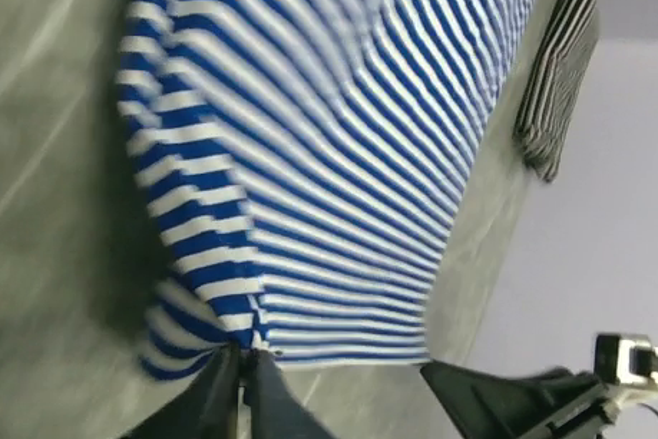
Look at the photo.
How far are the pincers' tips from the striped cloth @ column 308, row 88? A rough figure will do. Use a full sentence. The striped cloth @ column 308, row 88 is located 16 cm from the end effector's fingertips.
